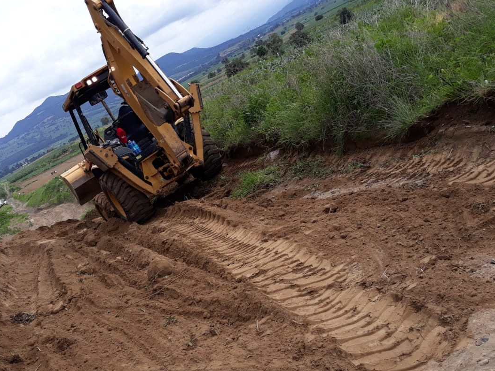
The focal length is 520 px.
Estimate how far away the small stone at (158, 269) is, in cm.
615.6
